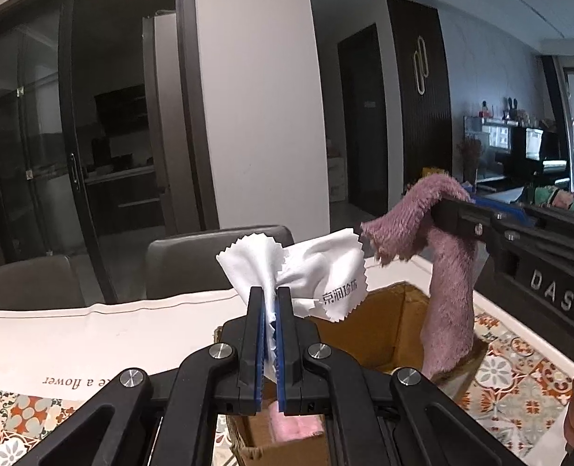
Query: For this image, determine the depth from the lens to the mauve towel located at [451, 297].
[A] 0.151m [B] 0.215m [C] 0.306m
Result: [A]
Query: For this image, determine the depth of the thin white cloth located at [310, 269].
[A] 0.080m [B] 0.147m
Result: [B]
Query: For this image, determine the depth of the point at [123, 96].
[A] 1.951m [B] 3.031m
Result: [A]
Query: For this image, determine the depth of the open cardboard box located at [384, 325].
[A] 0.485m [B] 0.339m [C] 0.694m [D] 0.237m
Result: [B]
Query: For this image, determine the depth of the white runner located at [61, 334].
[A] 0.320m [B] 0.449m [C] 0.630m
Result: [B]
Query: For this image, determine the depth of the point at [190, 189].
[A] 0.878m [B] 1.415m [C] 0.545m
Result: [B]
